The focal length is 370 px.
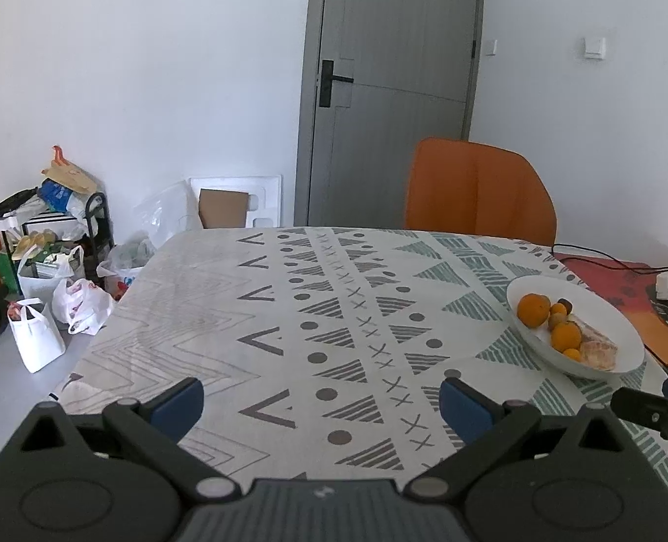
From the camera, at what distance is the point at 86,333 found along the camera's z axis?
131.0 centimetres

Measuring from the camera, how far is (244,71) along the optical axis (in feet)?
4.891

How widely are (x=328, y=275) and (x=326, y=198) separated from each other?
140.8 centimetres

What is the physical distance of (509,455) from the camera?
0.065 m

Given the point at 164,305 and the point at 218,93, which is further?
the point at 218,93

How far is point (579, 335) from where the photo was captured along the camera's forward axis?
350 mm

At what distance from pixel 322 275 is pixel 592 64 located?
4.061 feet

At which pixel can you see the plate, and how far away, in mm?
(621, 330), 373 mm

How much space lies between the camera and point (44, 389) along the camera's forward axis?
104.0 centimetres

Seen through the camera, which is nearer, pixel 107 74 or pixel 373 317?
pixel 373 317

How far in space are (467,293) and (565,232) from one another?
967mm

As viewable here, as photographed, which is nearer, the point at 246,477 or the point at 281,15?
the point at 246,477

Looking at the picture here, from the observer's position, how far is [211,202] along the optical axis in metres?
1.700

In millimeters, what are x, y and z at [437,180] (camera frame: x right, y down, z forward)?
(254, -226, 857)

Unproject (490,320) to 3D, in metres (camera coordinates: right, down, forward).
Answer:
(0.191, 0.059, 0.415)

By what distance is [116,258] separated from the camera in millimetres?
1515

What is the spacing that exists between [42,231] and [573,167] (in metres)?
2.426

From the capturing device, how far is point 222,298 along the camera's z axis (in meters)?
0.410
